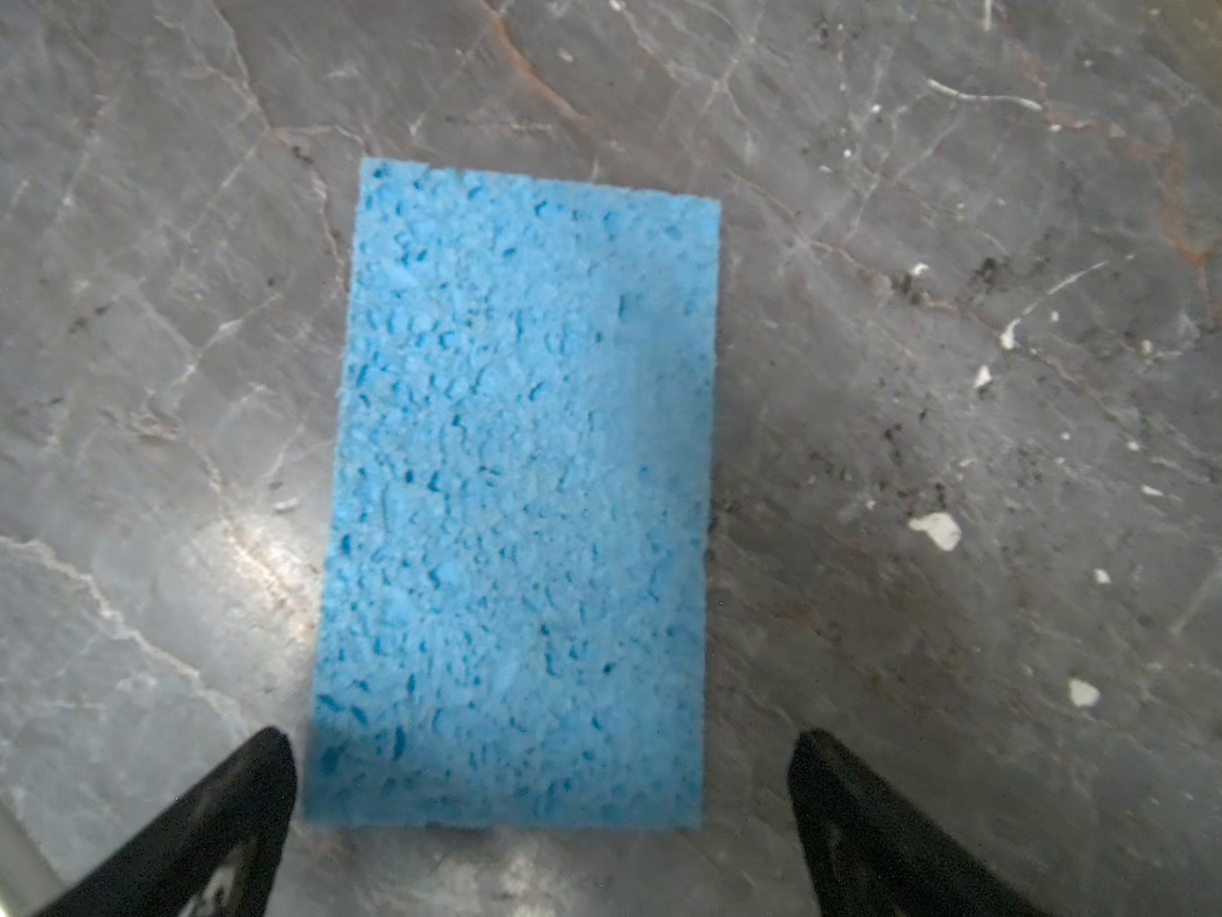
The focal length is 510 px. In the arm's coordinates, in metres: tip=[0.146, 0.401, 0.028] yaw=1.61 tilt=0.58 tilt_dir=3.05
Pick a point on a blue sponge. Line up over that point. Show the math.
Blue sponge: at (509, 679)
Going straight down, the gripper lands at: (536, 741)
Offset right in the picture ~ -0.006 m
Offset up in the picture ~ 0.011 m
Picture right, in the arm's axes = (cos(yaw), sin(yaw)) = (cos(1.61), sin(1.61)) = (-0.039, 0.999)
Picture up, in the arm's axes = (-sin(yaw), cos(yaw)) = (-0.999, -0.039)
Move = offset right * picture right + offset up * picture up = -0.006 * (-0.039, 0.999) + 0.011 * (-0.999, -0.039) = (-0.011, -0.006) m
New position = tip + move = (0.146, 0.401) + (-0.011, -0.006) = (0.135, 0.395) m
Distance to move = sqrt((-0.011)**2 + (-0.006)**2) = 0.013 m
Already lined up (within 0.02 m)? 0.013 < 0.02, so yes
